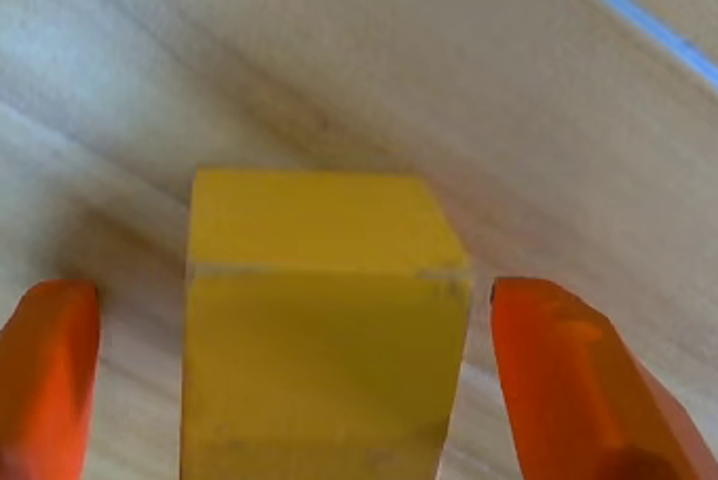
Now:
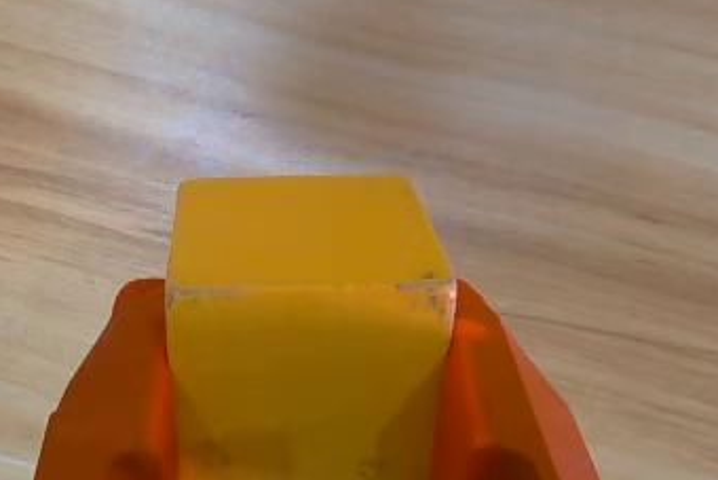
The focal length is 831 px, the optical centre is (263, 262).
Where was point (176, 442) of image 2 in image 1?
moved
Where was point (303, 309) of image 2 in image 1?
moved
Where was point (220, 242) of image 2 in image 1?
moved
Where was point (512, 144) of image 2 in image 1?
out of view
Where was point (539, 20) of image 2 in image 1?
out of view
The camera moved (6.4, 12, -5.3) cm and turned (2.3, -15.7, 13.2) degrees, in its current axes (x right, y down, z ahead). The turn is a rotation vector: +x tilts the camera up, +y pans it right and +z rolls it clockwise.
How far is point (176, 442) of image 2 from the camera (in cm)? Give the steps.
Match in image 1: it moved, so can't triangulate
Depth ≈ 12.4 cm
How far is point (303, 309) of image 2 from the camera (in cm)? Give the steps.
Match in image 1: it moved, so can't triangulate
Depth ≈ 11.4 cm
